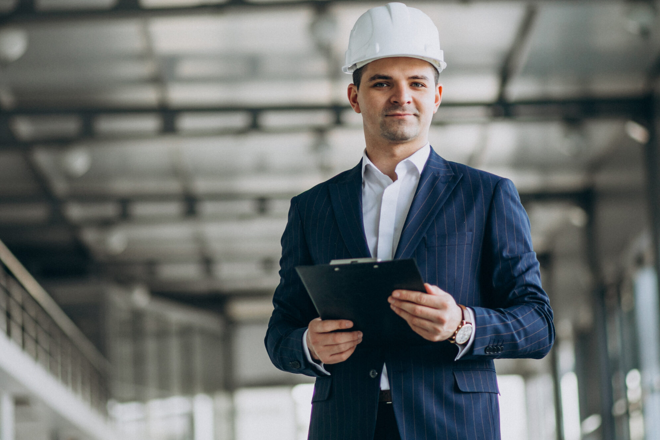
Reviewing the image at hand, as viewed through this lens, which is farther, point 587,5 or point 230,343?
point 230,343

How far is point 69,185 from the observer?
14536 millimetres

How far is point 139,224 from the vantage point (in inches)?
638

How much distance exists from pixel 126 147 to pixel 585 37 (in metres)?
5.80

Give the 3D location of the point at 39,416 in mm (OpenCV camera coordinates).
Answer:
(-3854, 2613, 14147)

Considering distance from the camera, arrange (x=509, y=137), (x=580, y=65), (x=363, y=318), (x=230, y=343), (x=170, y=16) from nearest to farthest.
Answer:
(x=363, y=318), (x=170, y=16), (x=580, y=65), (x=509, y=137), (x=230, y=343)

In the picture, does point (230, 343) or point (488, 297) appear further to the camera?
point (230, 343)

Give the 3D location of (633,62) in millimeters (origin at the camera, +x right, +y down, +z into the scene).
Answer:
(3176, -1652, 11208)

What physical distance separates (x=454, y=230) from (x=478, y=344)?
0.23 m

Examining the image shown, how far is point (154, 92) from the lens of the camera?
1167cm

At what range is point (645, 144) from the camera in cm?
1169

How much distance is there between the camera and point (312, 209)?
7.03 ft

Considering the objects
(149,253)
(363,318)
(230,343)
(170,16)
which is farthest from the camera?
(230,343)

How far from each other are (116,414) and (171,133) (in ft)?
28.9

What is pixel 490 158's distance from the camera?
1394 centimetres

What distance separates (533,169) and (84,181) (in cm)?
606

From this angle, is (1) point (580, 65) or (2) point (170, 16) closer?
(2) point (170, 16)

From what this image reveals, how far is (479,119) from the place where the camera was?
450 inches

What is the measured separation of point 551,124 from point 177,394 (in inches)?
431

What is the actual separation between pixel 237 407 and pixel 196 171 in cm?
959

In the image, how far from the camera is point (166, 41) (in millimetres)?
10494

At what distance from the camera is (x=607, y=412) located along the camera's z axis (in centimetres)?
1401

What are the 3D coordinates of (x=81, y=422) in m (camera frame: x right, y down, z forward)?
(-3.40, 2.77, 14.60)
